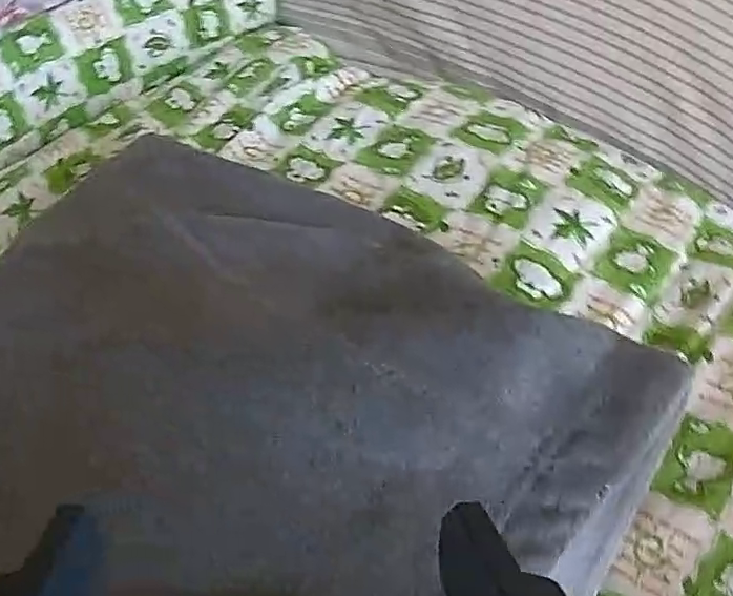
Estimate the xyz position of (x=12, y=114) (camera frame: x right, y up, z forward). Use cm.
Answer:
(-24.5, 13.7, 39.5)

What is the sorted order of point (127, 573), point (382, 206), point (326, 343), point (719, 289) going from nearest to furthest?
point (127, 573) → point (326, 343) → point (719, 289) → point (382, 206)

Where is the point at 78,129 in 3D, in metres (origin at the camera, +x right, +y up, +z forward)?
(-0.209, 0.129, 0.434)

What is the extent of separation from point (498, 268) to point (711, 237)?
13.5 centimetres

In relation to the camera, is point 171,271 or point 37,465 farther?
point 171,271

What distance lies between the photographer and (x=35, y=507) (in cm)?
20.2

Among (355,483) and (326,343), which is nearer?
(355,483)

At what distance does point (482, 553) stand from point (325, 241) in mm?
206

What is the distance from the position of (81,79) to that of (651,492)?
1.455ft

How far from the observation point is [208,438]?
0.719ft

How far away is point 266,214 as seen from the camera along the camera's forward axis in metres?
0.302

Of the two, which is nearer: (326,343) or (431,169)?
(326,343)

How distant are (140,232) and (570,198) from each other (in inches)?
9.00

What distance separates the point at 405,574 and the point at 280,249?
0.503 ft

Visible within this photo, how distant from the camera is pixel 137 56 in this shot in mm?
449

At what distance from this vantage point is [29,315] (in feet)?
0.850

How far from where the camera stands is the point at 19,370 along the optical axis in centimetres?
24.0

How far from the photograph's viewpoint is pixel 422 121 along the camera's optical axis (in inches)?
15.64

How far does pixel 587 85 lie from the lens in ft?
1.417

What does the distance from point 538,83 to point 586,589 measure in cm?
37.4

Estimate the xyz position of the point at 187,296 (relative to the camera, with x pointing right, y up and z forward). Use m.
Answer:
(-0.075, 0.001, 0.264)

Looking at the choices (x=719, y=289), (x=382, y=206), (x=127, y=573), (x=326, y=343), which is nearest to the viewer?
(x=127, y=573)

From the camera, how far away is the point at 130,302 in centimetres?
26.3
